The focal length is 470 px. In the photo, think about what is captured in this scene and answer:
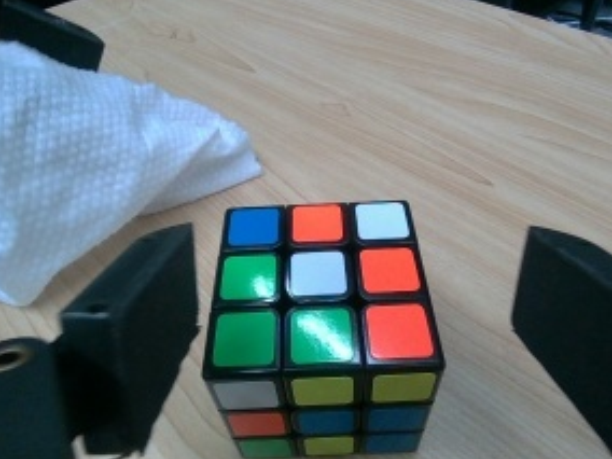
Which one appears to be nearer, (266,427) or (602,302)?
(602,302)

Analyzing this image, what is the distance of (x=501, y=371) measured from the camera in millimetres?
160

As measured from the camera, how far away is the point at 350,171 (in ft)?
0.786

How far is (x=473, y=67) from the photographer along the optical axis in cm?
30.5

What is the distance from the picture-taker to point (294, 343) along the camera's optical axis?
0.110 metres

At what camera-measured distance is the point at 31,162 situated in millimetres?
166

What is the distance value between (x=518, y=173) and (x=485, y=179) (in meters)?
0.017

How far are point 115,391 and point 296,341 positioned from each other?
0.051m

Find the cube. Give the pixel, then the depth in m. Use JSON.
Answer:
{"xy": [322, 322], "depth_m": 0.113}

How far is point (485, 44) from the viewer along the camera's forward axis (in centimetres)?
32.7

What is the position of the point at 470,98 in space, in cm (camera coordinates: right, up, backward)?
(9.9, 7.9, -28.1)

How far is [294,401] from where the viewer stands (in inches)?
4.54

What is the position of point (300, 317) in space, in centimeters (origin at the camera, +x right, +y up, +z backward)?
(-0.1, -2.2, -11.5)

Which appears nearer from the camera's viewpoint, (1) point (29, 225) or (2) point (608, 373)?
(2) point (608, 373)

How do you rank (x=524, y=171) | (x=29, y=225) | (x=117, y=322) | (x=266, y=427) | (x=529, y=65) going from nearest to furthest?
(x=117, y=322)
(x=266, y=427)
(x=29, y=225)
(x=524, y=171)
(x=529, y=65)

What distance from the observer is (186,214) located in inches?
8.83

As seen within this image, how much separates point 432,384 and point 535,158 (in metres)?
0.174

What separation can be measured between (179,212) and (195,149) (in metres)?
0.036
